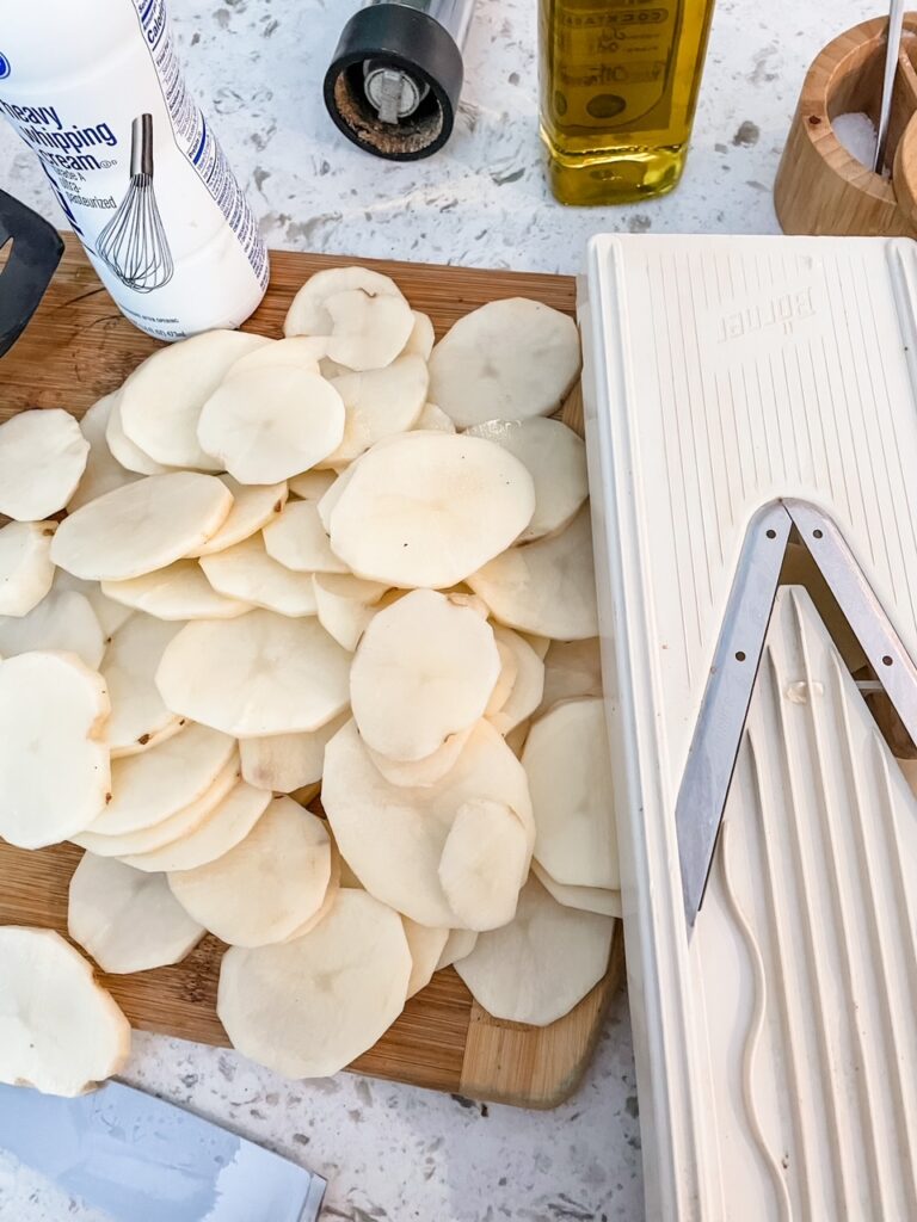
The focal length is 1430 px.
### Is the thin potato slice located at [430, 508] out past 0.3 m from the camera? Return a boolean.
true

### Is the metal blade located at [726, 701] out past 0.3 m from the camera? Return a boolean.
true

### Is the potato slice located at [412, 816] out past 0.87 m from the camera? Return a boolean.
false

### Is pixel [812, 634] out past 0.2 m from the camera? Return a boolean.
true

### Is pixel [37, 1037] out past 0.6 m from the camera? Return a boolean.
false

